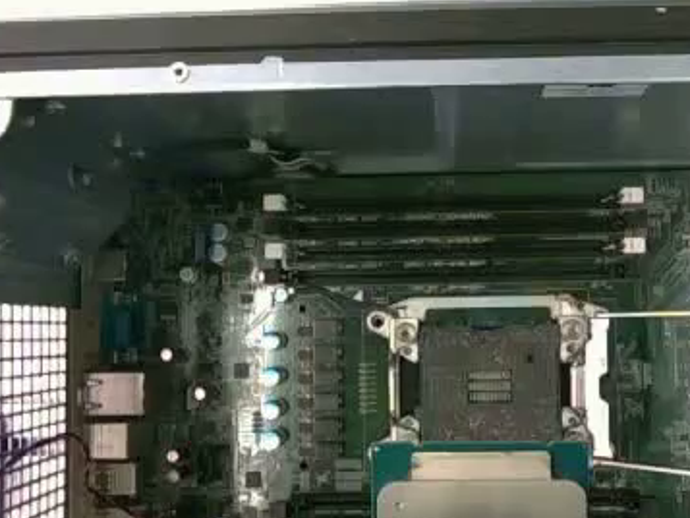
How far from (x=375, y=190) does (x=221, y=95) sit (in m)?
0.110

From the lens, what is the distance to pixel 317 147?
310 mm

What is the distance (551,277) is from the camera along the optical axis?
1.044 feet

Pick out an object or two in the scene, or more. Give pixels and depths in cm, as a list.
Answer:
- cpu cover (613,395): 31.2 cm

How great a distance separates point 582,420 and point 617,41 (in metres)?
0.179

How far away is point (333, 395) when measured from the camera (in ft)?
1.056

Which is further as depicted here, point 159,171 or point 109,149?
point 159,171

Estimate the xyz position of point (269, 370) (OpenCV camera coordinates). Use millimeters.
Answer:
(-31, 46, 326)

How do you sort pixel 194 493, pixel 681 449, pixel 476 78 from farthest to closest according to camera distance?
pixel 194 493 > pixel 681 449 > pixel 476 78

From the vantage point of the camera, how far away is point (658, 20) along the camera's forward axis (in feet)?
0.577

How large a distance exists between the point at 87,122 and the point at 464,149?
13.5 cm

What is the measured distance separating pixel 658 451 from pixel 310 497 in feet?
0.481

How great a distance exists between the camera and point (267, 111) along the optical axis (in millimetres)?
257

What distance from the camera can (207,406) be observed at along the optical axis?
1.097 feet

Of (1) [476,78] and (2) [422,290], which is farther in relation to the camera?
(2) [422,290]

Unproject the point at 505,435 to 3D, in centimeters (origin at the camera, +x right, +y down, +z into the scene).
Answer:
(6.7, 7.4, 31.4)

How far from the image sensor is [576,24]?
17.8 centimetres

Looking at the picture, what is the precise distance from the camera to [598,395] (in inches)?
12.09
